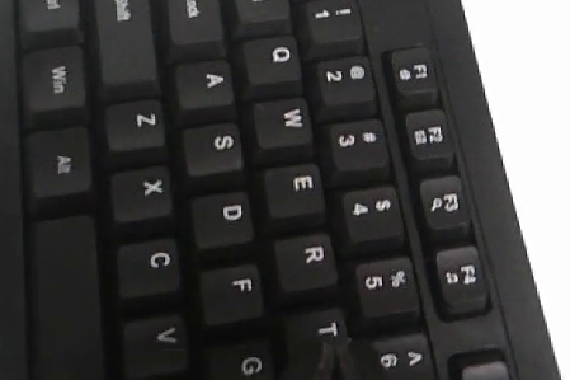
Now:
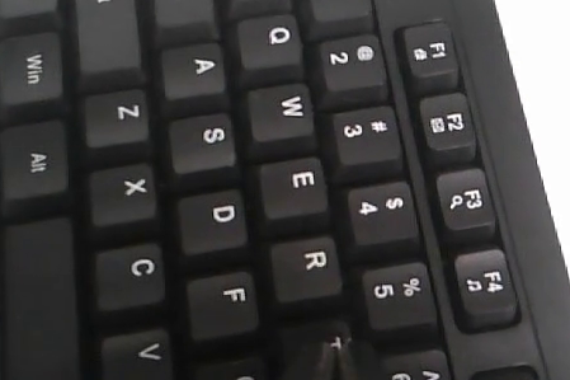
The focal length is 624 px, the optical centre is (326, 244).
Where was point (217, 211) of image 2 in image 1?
[227, 210]
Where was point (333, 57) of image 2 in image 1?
[329, 75]
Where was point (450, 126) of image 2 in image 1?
[431, 138]
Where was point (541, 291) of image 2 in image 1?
[509, 284]
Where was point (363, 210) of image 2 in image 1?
[356, 211]
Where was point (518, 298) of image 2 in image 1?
[489, 289]
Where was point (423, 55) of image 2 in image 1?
[407, 75]
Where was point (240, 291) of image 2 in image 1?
[247, 282]
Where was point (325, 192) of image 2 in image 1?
[322, 195]
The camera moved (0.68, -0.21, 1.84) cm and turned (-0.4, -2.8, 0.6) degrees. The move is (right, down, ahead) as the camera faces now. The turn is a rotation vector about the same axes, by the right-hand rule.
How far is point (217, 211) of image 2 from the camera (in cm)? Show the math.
Same point in image 1: (227, 210)
Lens distortion: small
Without the rotation = (227, 210) rotated by (0.4, 2.8, -0.6) degrees = (258, 207)
Parallax in x = 258 - 217 = 41 px
Pixels from centre = 258 - 326 = -68 px
Depth = (focal length * move right - pixels from centre * move ahead) / parallax = (624 * 0.68 - (-68) * 1.84) / 41 = (424.32 - (-125.12)) / 41 = 549.44 / 41 = 13.4 cm
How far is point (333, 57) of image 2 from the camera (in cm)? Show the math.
Same point in image 1: (329, 75)
Lens distortion: small
Without the rotation = (329, 75) rotated by (0.4, 2.8, -0.6) degrees = (358, 70)
Parallax in x = 358 - 333 = 25 px
Pixels from centre = 358 - 326 = 32 px
Depth = (focal length * move right - pixels from centre * move ahead) / parallax = (624 * 0.68 - 32 * 1.84) / 25 = (424.32 - 58.88) / 25 = 365.44 / 25 = 14.6 cm
